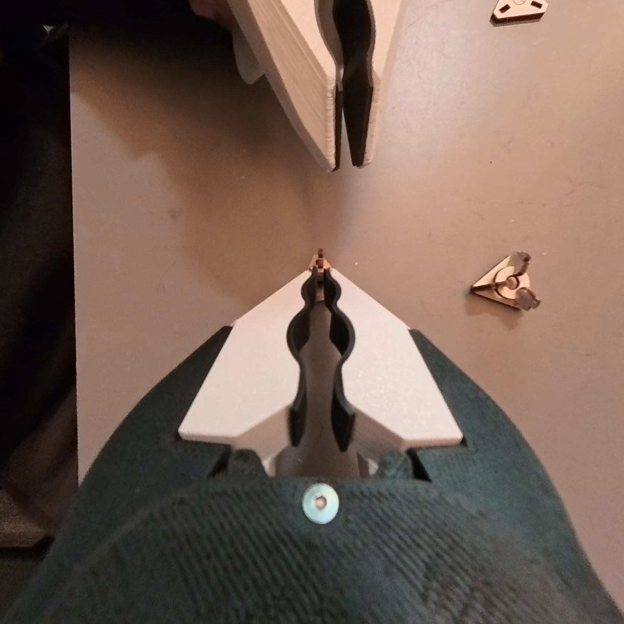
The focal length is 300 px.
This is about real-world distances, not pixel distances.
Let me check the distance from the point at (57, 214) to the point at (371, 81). about 20.2cm
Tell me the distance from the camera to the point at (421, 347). about 8.7cm
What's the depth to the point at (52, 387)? about 22.9cm
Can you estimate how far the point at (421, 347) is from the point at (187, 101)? about 19.7cm
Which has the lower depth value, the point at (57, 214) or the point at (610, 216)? the point at (610, 216)
